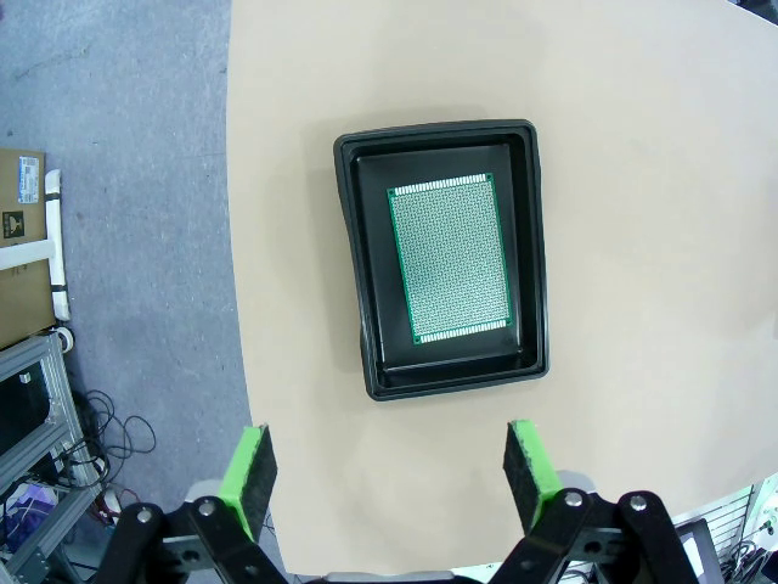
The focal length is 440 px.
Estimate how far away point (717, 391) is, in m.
0.371
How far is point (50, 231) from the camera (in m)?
1.112
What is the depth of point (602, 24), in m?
0.291
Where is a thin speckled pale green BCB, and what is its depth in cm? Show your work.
Pixel: (449, 257)
Opposite edges: (439, 180), (464, 334)
Apparent span = √((464 − 439)² + (334 − 180)²) = 156 px
Actual span ≈ 12.0 cm
Depth = focal length × actual span / apparent span = 440 × 12.0 / 156 = 33.8 cm
